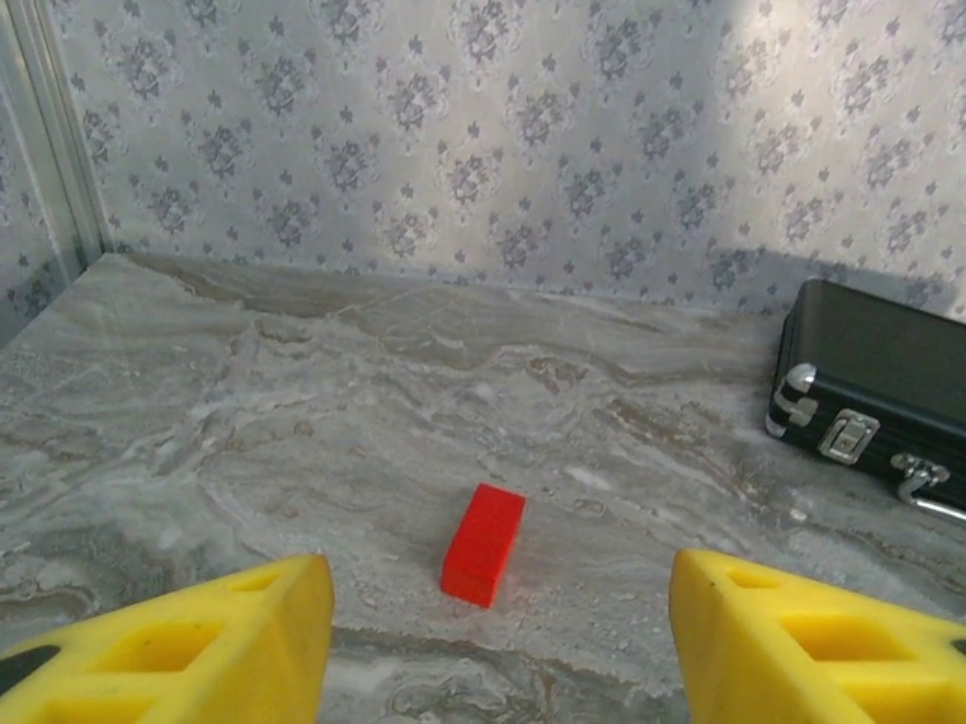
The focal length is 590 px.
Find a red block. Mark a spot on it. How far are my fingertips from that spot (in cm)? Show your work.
Where the fingertips would meet: pixel (498, 585), depth ≈ 9.3 cm
Red block: pixel (485, 543), depth ≈ 31.9 cm
Ahead = object depth - fingertip depth = 31.9 - 9.3 = 22.6 cm
Right of the fingertips ≈ -0.4 cm
Down from the fingertips ≈ 6.2 cm
Straight-line distance = √(ahead² + right² + down²) = √(22.6² + (-0.4)² + 6.2²) = 23.4 cm
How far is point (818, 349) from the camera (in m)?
0.450
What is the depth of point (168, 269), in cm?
55.9
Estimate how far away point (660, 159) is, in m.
0.567
